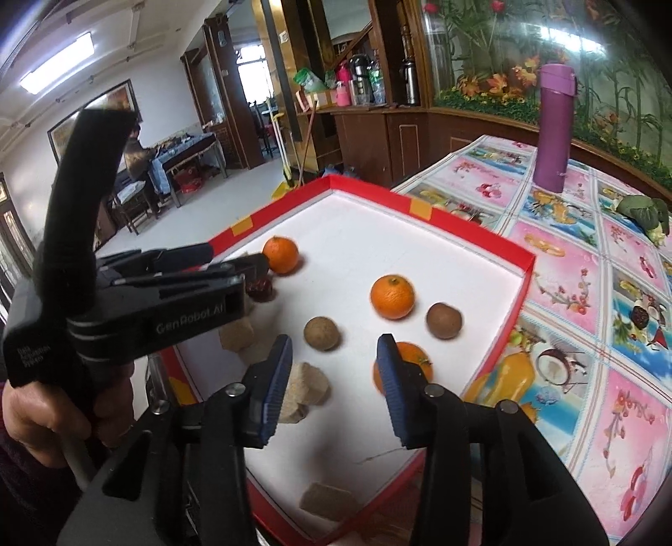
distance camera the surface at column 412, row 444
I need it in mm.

roughly 64 millimetres

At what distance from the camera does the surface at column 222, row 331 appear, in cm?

roughly 16.9 centimetres

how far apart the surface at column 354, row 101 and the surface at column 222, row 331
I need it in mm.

roughly 1787 millimetres

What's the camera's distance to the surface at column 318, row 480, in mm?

roughly 112 millimetres

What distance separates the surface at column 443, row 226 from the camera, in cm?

roughly 23.5 centimetres

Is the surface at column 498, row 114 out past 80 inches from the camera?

no

